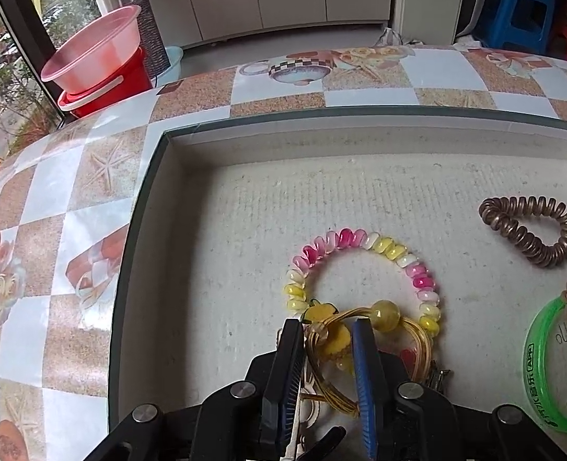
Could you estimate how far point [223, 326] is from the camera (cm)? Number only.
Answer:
14.5
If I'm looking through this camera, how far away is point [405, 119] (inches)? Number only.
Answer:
6.2
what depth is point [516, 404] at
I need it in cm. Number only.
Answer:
10.1
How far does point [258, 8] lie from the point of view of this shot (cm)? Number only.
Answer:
117.9
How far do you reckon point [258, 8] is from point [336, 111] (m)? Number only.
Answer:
1.380
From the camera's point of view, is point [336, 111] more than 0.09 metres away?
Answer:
Yep.
